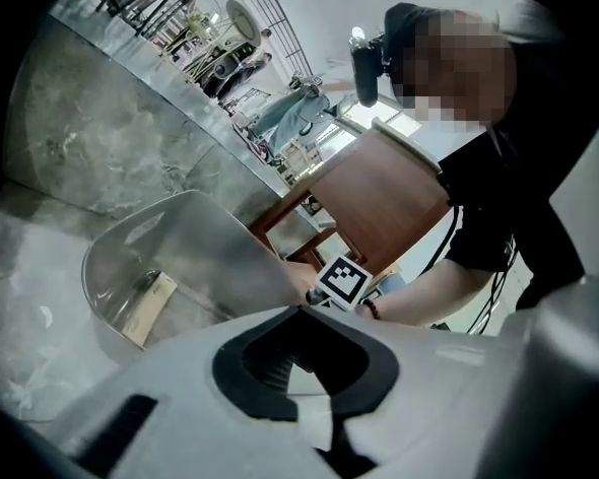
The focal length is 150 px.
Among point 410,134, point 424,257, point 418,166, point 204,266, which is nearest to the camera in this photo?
point 204,266

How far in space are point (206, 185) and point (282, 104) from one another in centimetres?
125.6

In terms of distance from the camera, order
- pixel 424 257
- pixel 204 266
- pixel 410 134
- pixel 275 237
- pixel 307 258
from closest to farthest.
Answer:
1. pixel 204 266
2. pixel 275 237
3. pixel 307 258
4. pixel 424 257
5. pixel 410 134

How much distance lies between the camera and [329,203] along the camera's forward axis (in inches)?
18.41

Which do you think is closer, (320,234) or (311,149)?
(320,234)

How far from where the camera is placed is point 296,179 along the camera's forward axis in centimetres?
286.4

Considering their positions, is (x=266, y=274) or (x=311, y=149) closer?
(x=266, y=274)

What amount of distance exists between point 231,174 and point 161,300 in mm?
340

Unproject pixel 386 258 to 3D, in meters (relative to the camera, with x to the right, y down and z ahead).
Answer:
(0.235, 0.052, 0.381)

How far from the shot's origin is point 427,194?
0.354 m

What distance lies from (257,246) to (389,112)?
5.602 metres

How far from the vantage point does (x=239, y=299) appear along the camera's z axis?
38.5cm

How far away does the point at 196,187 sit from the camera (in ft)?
1.051

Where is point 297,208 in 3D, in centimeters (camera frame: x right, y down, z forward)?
(-0.7, -14.2, 68.7)

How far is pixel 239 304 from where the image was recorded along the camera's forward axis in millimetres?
391

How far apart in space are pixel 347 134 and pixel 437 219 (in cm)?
459.2

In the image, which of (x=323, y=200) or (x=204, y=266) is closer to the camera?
(x=204, y=266)

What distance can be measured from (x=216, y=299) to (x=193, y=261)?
0.131m

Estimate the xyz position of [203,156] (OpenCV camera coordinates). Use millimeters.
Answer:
(-211, -180, 273)

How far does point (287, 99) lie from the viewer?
1017 millimetres

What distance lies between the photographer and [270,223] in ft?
1.790

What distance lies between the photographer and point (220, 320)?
363 millimetres

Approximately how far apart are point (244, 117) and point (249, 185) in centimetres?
522.6
